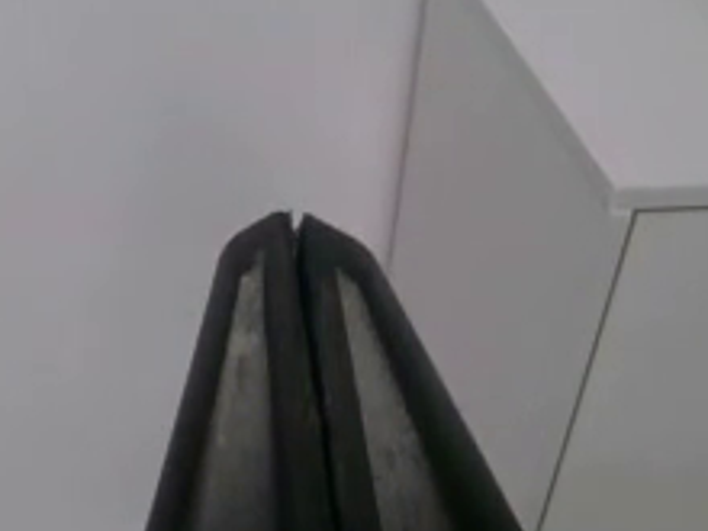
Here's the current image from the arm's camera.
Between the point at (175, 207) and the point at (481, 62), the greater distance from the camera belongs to the point at (175, 207).
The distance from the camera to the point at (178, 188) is 663 mm.
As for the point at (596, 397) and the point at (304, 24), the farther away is the point at (304, 24).
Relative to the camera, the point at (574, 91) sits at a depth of 443 mm.
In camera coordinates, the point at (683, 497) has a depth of 492 mm.
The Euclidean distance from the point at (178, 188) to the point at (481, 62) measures 225 mm.
